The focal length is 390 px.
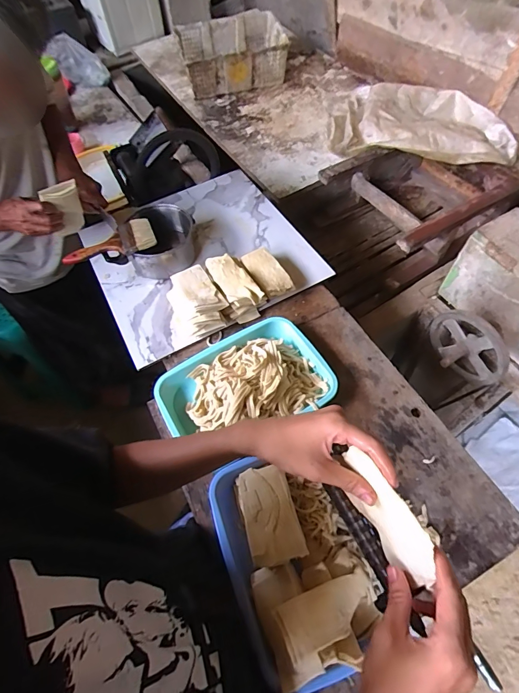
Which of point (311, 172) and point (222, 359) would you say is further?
point (311, 172)

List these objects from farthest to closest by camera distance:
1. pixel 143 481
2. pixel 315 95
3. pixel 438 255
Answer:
pixel 315 95 → pixel 438 255 → pixel 143 481

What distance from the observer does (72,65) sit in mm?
1818

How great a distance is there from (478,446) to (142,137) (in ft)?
5.225

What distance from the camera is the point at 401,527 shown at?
0.360m

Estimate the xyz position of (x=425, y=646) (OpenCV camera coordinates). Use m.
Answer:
(0.129, 0.233, 0.301)

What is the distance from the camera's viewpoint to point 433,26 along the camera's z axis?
1.489m

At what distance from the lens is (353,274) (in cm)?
140.8

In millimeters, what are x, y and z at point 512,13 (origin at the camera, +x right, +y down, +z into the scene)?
(844, -1109, 1290)

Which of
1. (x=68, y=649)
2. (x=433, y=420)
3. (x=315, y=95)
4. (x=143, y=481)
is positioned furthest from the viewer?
(x=315, y=95)

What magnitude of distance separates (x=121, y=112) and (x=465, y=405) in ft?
5.989

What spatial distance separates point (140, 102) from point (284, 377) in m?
1.729

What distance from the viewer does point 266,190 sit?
4.608 ft

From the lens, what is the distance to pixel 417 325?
1124 millimetres

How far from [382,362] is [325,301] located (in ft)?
0.623

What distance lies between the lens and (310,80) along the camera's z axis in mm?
1803

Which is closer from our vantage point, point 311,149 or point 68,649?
point 68,649

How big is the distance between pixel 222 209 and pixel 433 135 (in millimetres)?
857

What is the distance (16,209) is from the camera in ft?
2.631

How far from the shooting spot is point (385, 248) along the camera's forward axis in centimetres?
145.1

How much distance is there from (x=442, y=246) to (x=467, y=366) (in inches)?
18.32

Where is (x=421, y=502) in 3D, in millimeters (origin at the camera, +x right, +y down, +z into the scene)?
(269, 260, 643)

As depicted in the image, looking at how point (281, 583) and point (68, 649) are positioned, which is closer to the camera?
point (68, 649)
